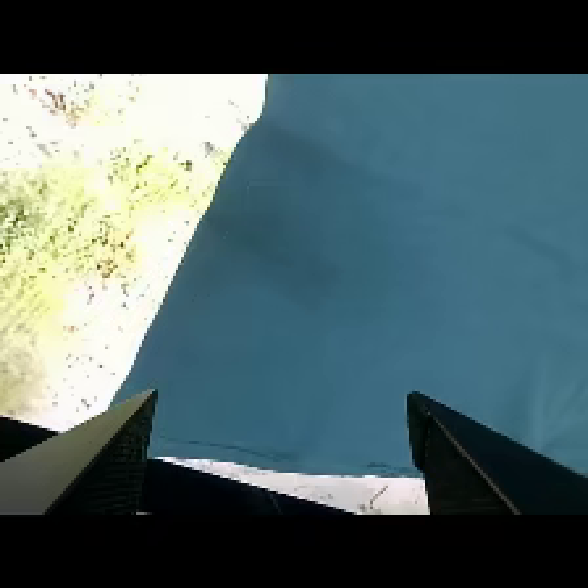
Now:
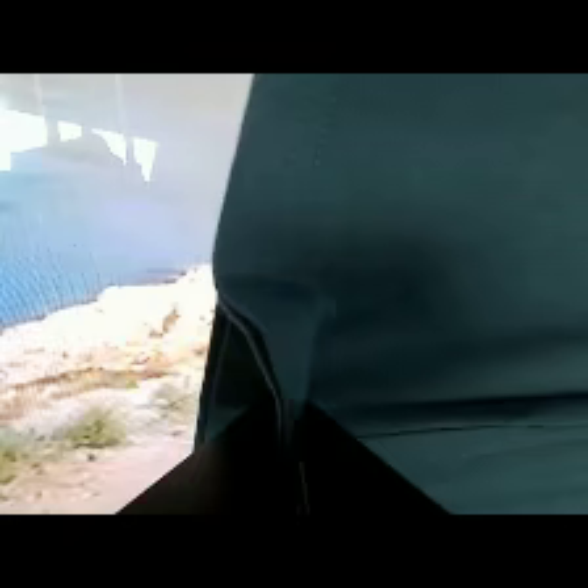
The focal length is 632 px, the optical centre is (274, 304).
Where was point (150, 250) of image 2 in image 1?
out of view
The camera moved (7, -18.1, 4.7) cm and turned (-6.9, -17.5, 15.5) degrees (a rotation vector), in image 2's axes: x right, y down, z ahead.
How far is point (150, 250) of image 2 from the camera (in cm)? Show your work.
In image 1: out of view, so can't triangulate
Depth ≈ 18.2 cm
